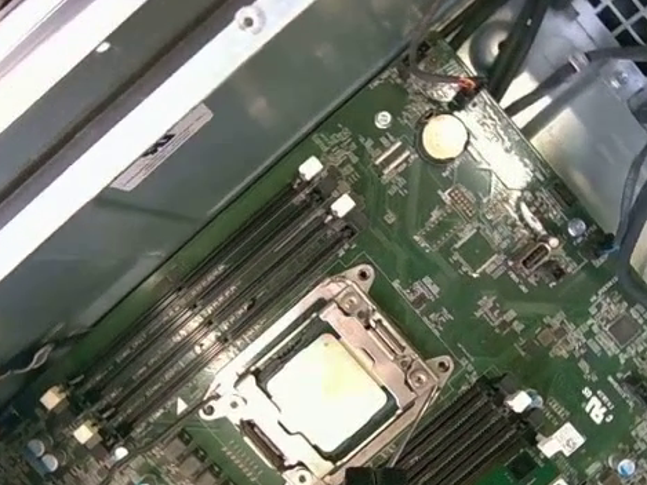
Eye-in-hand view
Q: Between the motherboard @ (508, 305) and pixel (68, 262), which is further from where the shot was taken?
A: The motherboard @ (508, 305) lies farther out.
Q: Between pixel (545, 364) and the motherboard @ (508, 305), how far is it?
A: Roughly 3.3cm.
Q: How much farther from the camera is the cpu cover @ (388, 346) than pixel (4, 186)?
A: The cpu cover @ (388, 346) is 14.2cm farther back.
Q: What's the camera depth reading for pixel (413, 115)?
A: That's 24.8cm.
